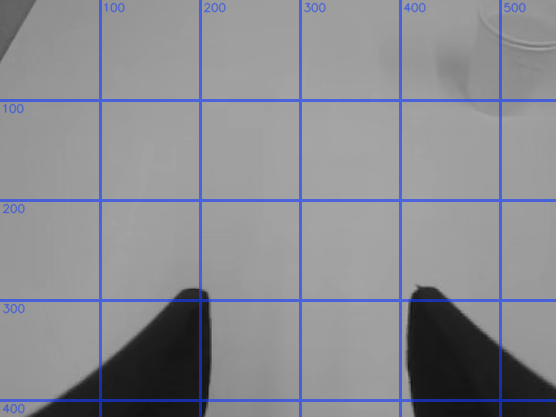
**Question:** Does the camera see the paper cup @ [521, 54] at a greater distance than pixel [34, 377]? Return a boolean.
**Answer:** true

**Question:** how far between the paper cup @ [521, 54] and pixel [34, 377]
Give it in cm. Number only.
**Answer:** 40.1

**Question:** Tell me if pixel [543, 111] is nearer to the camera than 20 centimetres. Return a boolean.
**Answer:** false

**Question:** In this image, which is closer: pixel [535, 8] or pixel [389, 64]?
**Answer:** pixel [535, 8]

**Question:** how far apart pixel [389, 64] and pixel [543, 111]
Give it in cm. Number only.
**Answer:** 14.4

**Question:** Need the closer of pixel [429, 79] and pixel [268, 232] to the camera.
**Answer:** pixel [268, 232]

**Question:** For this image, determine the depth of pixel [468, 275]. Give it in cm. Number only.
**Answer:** 37.9

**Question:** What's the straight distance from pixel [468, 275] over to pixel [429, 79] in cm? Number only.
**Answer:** 20.7

